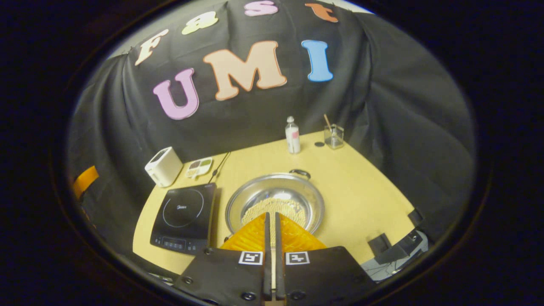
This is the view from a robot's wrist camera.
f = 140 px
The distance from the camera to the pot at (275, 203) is 0.421 m.
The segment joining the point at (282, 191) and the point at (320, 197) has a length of 0.140 m.
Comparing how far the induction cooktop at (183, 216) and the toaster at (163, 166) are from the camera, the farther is the toaster.
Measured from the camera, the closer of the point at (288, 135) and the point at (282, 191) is the point at (282, 191).
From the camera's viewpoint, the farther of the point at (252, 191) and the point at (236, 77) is the point at (236, 77).
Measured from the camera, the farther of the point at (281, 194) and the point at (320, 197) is the point at (281, 194).
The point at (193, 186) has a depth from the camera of 0.486 m.
